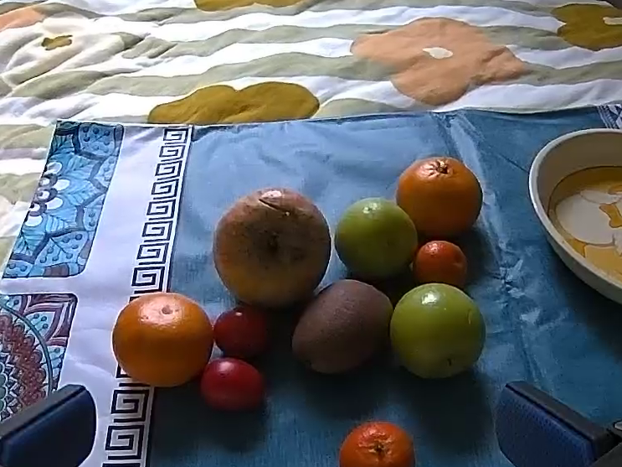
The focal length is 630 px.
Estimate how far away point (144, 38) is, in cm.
113.7
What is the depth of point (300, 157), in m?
0.52
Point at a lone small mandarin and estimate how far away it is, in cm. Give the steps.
Pixel: (377, 457)
Endpoints: (338, 459), (415, 459)
Apparent size = 415 - 338 = 77 px
Real size: about 3.9 cm
Depth = focal length * real size / apparent size = 630 * 3.9 / 77 = 31.9 cm
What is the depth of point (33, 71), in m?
1.05
